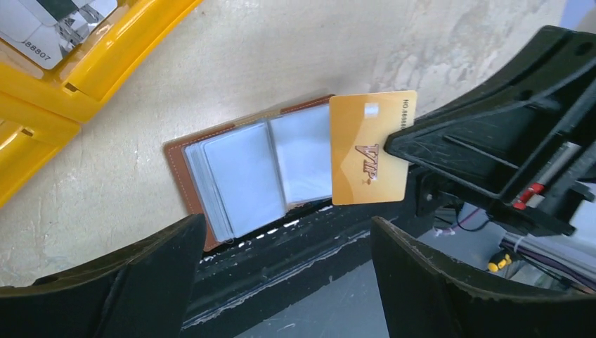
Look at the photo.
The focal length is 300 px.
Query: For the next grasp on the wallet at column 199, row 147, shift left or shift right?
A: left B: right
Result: A: left
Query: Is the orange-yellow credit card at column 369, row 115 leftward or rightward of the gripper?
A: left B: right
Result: B: right
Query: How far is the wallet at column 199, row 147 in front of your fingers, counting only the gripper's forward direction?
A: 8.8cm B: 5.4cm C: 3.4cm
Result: A: 8.8cm
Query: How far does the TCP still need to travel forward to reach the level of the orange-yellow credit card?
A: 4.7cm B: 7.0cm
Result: B: 7.0cm
